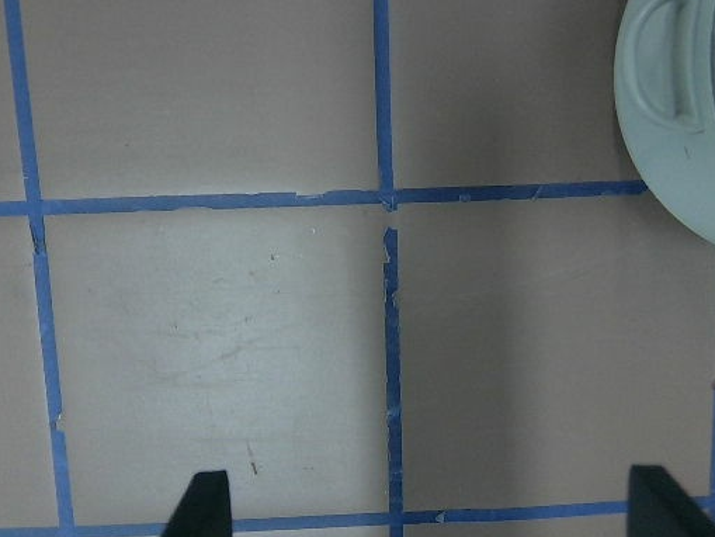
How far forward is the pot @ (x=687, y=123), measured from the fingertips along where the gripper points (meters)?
0.180 m
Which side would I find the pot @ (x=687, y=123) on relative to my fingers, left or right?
right
